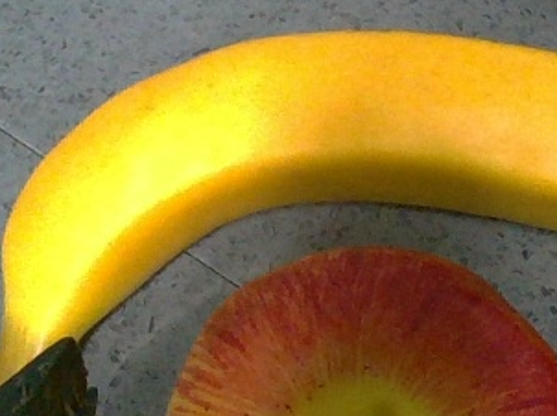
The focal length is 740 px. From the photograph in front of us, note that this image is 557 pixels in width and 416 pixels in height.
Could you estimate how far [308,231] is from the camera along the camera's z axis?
18.8 centimetres

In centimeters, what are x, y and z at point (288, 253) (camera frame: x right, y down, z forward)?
(0.3, 1.1, 18.7)

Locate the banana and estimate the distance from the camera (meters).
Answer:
(426,137), 0.153 meters

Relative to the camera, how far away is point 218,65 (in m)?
0.170

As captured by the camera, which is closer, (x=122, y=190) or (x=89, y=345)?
(x=122, y=190)

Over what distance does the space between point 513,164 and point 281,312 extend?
64 millimetres

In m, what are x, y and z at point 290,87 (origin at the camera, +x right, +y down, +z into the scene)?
(0.003, -0.027, 0.163)

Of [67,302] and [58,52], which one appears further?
[58,52]

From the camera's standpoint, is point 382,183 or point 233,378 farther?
point 382,183

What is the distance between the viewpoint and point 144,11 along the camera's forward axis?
0.232 m

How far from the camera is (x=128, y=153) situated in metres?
0.168

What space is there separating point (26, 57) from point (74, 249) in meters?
0.095

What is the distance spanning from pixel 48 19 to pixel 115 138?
0.092 metres

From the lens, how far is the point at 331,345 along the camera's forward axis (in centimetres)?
10.9

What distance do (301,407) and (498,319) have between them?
3.2 cm

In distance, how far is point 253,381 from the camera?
110 millimetres

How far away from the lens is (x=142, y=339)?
0.187 meters

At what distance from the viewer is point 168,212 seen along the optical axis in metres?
0.169
